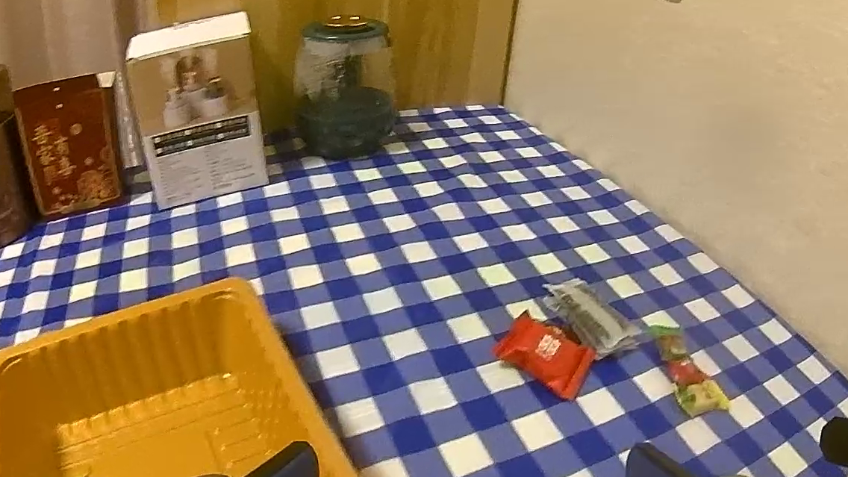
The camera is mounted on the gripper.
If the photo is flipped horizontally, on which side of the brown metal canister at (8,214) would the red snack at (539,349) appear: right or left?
left
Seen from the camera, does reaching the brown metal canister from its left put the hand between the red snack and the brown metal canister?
no
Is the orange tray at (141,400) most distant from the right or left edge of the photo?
right
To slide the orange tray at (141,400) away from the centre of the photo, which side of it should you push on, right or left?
right
